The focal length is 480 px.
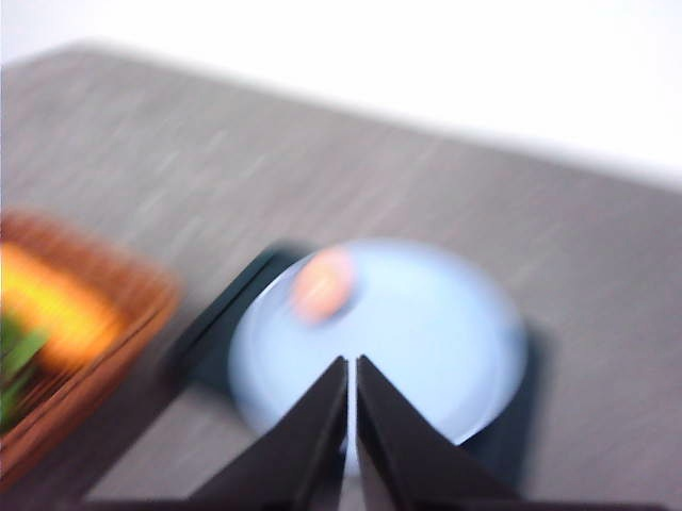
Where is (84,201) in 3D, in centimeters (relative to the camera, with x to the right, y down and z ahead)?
(-27.5, -5.5, 50.3)

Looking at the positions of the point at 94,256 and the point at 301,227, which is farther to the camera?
the point at 301,227

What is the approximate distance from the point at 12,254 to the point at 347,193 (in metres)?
0.320

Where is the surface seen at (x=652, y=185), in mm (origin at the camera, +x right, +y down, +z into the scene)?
(369, -84, 592)

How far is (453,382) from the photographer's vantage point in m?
0.342

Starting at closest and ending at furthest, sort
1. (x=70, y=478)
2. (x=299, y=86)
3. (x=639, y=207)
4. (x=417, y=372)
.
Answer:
(x=70, y=478), (x=417, y=372), (x=639, y=207), (x=299, y=86)

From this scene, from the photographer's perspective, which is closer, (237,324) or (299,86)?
(237,324)

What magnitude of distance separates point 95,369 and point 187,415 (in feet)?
0.243

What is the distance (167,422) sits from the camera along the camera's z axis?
1.048 feet

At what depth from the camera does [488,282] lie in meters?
0.443

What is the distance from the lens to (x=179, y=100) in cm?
70.4

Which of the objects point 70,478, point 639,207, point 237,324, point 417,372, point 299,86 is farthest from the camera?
point 299,86

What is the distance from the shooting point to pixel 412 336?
375 millimetres

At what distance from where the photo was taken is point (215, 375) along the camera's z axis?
13.57 inches

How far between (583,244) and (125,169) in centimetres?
50.7

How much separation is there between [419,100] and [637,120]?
0.282m

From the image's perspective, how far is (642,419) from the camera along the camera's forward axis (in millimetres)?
340

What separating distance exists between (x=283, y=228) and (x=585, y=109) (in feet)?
1.390

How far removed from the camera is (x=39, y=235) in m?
0.370

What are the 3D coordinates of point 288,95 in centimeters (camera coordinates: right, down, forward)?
(-9.4, -24.3, 73.5)

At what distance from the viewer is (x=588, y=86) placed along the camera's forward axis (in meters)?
0.604

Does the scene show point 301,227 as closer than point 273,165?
Yes

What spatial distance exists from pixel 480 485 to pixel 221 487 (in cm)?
3.7
